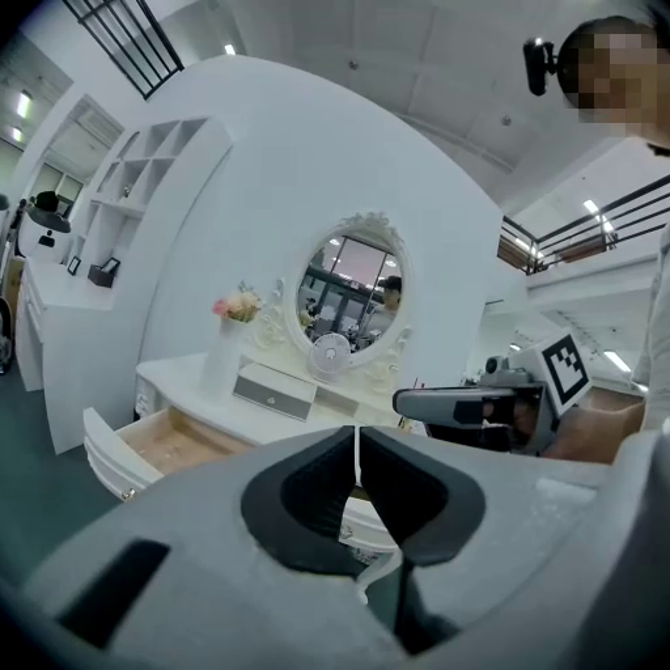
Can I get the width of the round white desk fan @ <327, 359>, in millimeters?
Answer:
The round white desk fan @ <327, 359>: about 154 mm.
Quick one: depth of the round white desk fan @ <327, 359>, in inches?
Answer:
Estimated at 28.8 in.
